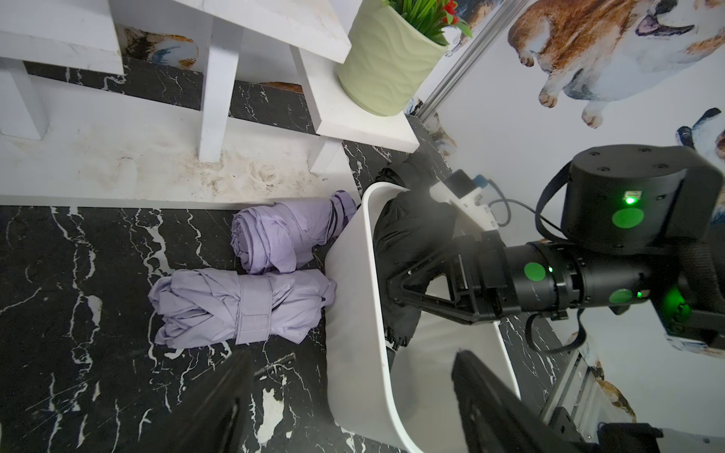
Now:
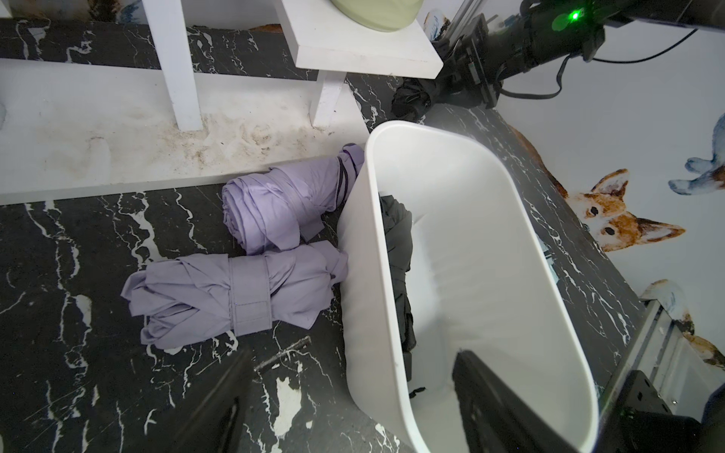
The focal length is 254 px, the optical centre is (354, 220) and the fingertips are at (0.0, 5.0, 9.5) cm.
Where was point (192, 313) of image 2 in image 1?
[206, 318]
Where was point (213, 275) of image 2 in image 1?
[227, 286]
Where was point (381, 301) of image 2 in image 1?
[369, 316]
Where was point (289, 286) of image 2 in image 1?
[288, 303]
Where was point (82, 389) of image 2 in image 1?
[84, 384]
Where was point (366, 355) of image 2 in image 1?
[352, 369]
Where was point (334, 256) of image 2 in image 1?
[325, 282]
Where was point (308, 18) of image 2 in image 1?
[328, 100]
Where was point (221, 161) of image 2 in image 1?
[232, 191]
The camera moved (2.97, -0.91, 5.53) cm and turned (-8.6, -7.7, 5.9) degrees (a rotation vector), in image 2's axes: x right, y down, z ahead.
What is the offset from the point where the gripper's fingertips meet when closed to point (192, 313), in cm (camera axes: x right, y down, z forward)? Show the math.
Same point in image 1: (206, 318)
Lens distortion: small
Without the rotation = (206, 318) rotated by (8.6, 7.7, -5.9) degrees = (262, 283)
Disparity in x = 262 − 192 = 70 px
Pixels from centre = 262 − 354 = -92 px
Depth = (focal length × move right − pixels from centre × move ahead) / disparity = (254 × 2.97 − (-92) × 5.53) / 70 = (754.38 − (-508.76)) / 70 = 1263.14 / 70 = 18.0 cm
Right of the camera ≈ -11.5 cm
Down from the camera ≈ 6.2 cm
Offset = (right, down, depth) − fingertips = (-11.5, 6.2, 18.0) − (0.0, 5.0, 9.5) = (-11.5, 1.2, 8.5) cm
Between the fingers? no
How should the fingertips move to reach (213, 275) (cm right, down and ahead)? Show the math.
Same point in image 1: (227, 286)
Lens distortion: small
Without the rotation = (227, 286) rotated by (8.6, 7.7, -5.9) degrees = (275, 254)
Disparity in x = 275 − 213 = 62 px
Pixels from centre = 275 − 354 = -79 px
Depth = (focal length × move right − pixels from centre × move ahead) / disparity = (254 × 2.97 − (-79) × 5.53) / 62 = (754.38 − (-436.87)) / 62 = 1191.25 / 62 = 19.2 cm
Right of the camera ≈ -10.7 cm
Down from the camera ≈ 3.8 cm
Offset = (right, down, depth) − fingertips = (-10.7, 3.8, 19.2) − (0.0, 5.0, 9.5) = (-10.7, -1.2, 9.7) cm
Between the fingers? no
